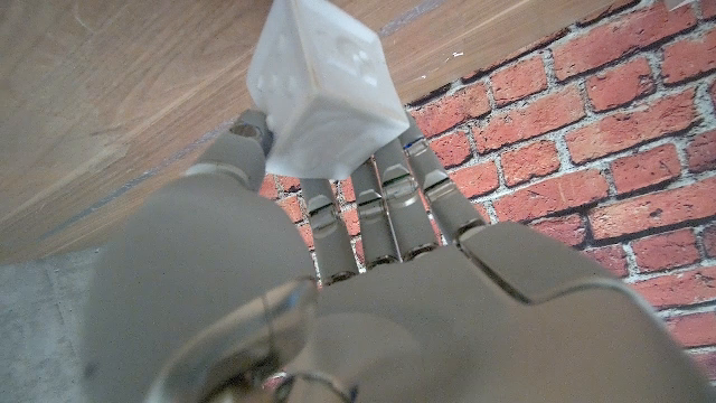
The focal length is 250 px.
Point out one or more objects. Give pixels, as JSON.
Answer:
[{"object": "small whitish box", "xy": [324, 83]}]

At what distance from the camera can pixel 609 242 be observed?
1.465 feet

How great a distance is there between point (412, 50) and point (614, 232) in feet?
1.539

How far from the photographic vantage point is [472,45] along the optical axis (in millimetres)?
353

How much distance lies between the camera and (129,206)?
0.469 metres

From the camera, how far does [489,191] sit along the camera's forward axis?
484mm

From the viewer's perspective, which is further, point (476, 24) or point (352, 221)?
point (352, 221)

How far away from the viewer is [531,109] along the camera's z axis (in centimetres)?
45.1

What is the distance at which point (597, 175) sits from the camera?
438 millimetres

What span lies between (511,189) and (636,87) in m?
0.232

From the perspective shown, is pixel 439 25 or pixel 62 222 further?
pixel 62 222

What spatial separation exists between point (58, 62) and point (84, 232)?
54.2 cm

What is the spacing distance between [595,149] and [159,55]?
2.029ft

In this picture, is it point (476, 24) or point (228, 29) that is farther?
point (476, 24)

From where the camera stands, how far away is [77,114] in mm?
201

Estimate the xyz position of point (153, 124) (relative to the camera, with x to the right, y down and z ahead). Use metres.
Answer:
(-0.202, -0.077, 0.252)

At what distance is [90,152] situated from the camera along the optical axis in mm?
257

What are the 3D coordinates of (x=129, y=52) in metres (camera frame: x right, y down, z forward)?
(-0.148, -0.095, 0.165)
